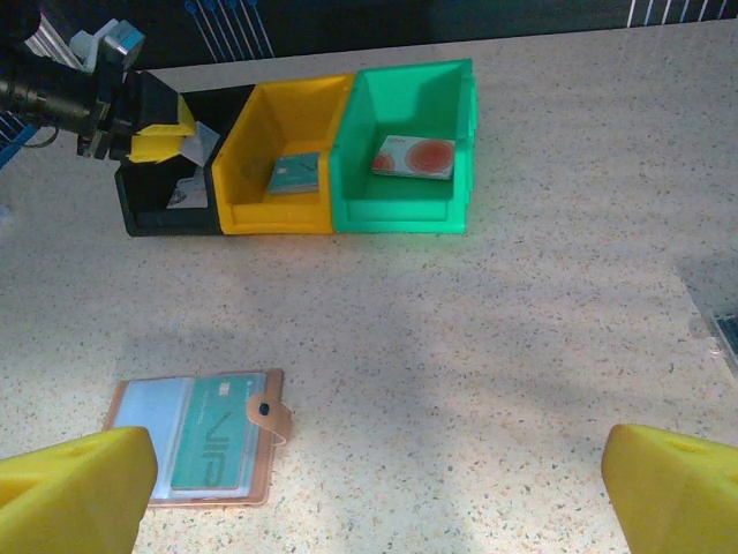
### Which half of the picture (left or right) would you mask so that the green card at pixel (213, 450) stays visible?
right

### Would a gripper starting at the left edge of the image have more or less risk of hitting the green card at pixel (213, 450) than one at the right edge?
more

### Pushing it toward the image centre, which direction does the black bin at pixel (162, 219) go: left or right?
right

